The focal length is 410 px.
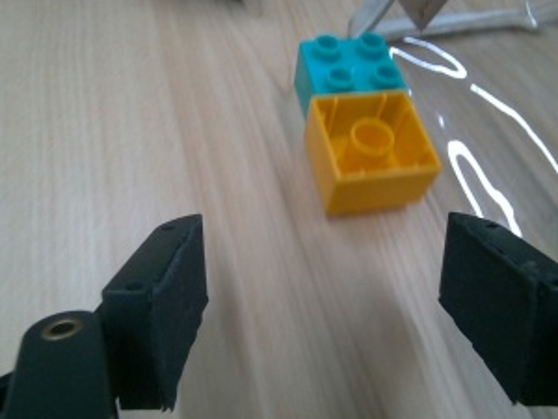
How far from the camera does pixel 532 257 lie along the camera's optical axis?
7.1cm

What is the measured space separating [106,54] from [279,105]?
7.0cm

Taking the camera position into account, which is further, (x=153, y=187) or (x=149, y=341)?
(x=153, y=187)

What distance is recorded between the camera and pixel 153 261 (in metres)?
0.073

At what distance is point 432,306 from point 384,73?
7.6 centimetres

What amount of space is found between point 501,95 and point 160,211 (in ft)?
0.460

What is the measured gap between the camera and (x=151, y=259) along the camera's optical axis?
73 mm

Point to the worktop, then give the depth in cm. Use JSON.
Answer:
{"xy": [36, 129], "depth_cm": 13.7}

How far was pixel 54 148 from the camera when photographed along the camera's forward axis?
134 mm

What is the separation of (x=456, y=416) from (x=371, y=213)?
0.200ft

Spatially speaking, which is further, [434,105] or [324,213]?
[434,105]

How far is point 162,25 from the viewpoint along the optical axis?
0.169m

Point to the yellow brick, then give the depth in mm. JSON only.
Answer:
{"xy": [372, 151], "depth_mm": 115}

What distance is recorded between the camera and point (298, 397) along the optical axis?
0.101 metres

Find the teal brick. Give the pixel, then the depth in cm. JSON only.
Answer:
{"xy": [348, 67], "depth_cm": 13.0}

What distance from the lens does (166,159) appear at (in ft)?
0.442

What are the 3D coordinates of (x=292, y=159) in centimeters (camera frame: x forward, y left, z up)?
(13.9, -0.5, 1.7)

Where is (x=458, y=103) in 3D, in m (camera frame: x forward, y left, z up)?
(0.158, -0.071, 0.042)

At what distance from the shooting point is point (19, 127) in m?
0.137

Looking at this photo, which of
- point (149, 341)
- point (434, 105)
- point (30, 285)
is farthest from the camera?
point (434, 105)
